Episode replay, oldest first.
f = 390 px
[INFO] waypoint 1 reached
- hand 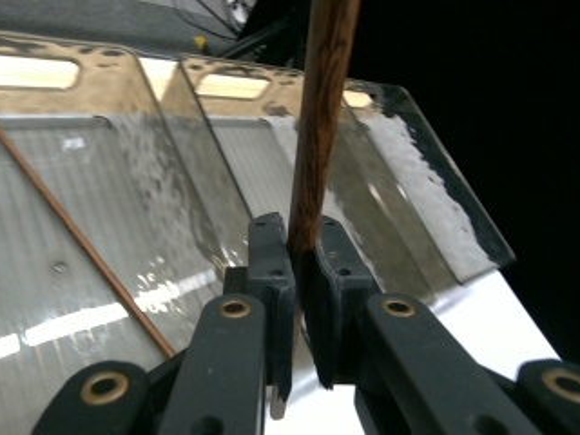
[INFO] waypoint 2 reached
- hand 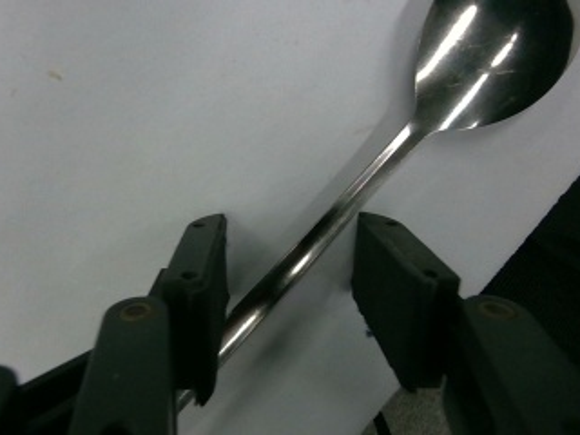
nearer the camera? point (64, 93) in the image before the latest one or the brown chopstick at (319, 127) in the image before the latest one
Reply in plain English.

The brown chopstick at (319, 127) in the image before the latest one, it seems.

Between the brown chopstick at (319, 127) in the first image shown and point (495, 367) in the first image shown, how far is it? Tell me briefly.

Approximately 509 mm.

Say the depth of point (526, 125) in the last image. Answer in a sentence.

The depth is 108 mm.

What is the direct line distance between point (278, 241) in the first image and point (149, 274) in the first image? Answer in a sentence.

My estimate is 218 mm.

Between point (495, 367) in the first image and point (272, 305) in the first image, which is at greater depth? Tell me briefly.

Farther: point (495, 367) in the first image

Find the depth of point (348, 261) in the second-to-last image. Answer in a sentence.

I'd say 83 mm.

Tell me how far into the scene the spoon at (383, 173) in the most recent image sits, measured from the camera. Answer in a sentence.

That's 108 mm.

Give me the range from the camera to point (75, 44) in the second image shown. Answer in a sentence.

That's 97 mm.

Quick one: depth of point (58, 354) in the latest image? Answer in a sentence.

It's 110 mm away.

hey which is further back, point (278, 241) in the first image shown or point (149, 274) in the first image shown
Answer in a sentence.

Point (149, 274) in the first image shown sits farther back.

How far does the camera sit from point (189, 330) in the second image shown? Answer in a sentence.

It's roughly 68 mm from the lens.

